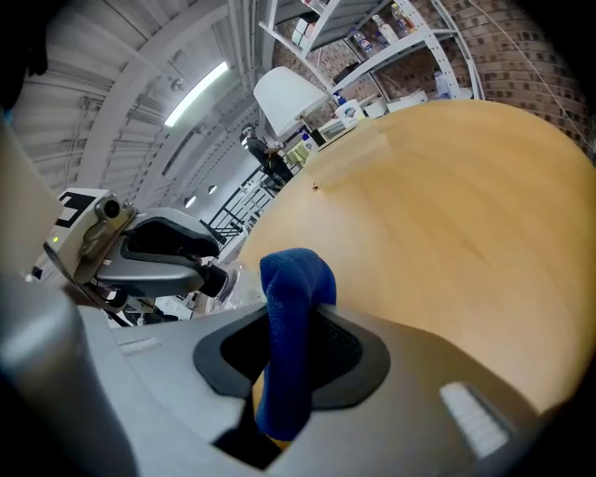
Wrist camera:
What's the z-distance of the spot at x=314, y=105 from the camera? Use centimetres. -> 34.4 centimetres
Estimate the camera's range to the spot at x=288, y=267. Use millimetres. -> 90 millimetres
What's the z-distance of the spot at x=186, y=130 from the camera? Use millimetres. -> 2185 millimetres
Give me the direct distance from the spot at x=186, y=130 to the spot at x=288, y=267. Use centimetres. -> 388.5 centimetres
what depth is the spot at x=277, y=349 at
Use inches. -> 3.0 inches
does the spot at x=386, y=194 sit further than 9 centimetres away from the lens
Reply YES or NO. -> YES
